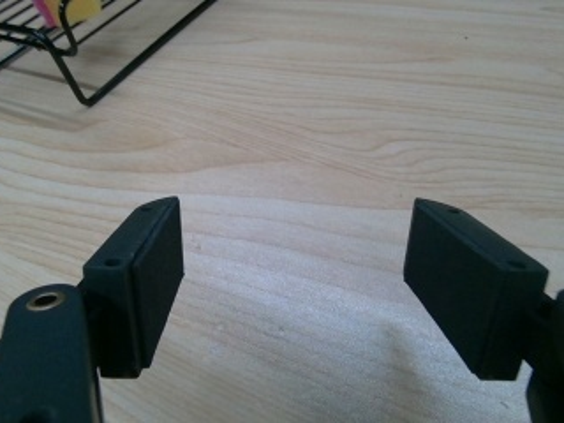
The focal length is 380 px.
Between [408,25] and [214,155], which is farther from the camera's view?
[408,25]

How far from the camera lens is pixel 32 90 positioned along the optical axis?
236 mm

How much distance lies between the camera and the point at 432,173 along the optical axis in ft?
0.522

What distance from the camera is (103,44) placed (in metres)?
0.264

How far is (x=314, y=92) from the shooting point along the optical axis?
0.201m

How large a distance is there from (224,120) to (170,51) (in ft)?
0.290

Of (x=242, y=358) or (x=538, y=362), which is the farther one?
(x=242, y=358)

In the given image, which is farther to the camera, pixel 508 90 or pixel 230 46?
pixel 230 46

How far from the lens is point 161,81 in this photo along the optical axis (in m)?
0.224

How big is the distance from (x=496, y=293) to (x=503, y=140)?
0.388ft

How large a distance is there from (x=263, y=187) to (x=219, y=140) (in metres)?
0.040

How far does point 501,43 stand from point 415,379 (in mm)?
188

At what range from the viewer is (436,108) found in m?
0.183

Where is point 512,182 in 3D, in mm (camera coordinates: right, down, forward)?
(89, -11, 152)

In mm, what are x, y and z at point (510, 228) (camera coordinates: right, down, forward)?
(81, 6, 140)

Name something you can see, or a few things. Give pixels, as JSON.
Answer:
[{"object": "wire rack", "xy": [23, 41]}]

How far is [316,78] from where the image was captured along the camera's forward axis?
0.685 ft

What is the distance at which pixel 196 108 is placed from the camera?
204 mm
